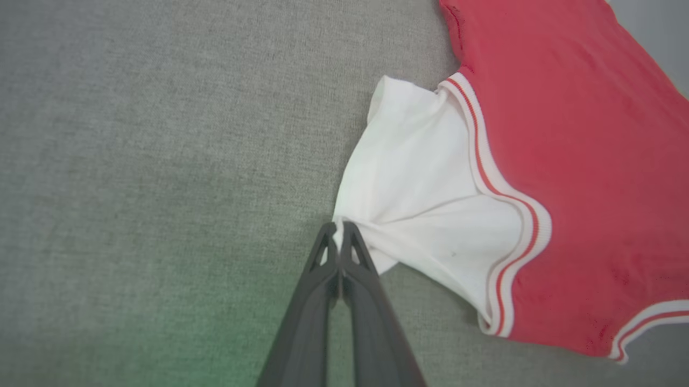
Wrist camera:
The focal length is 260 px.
Q1. How far is the spot at [133, 137] from where the picture was taken? A rough figure will do.
A1. 0.11 meters

Q2. Tell me: the spot at [133, 293] or the spot at [194, 47], which is nearer the camera?
A2. the spot at [133, 293]

Q3. how far away is the white sleeve at [409, 183] from the camera in this shot
A rough figure will do.
A3. 0.13 meters

Q4. Compared to the spot at [94, 187], how much farther from the lens is the spot at [627, 265]? A rough figure will do.
A4. 0.05 meters

Q5. whats closer to the camera the spot at [456, 43] or the spot at [74, 86]
A5. the spot at [74, 86]

